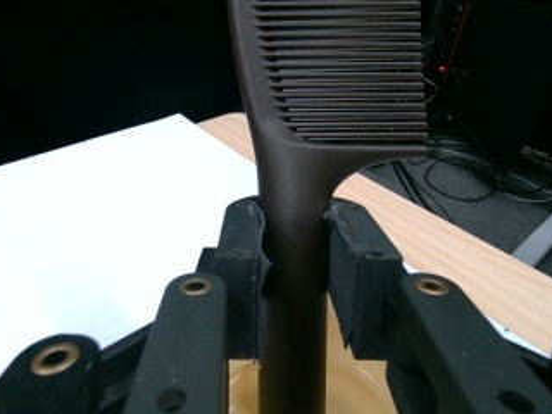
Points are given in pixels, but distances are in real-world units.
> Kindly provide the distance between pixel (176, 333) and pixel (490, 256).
Approximately 325 mm.
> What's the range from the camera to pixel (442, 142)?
Approximately 1794 mm.
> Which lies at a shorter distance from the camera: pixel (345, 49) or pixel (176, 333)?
Pixel (176, 333).
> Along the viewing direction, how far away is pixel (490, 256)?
Approximately 317 mm.
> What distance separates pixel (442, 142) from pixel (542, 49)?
Approximately 619 mm.
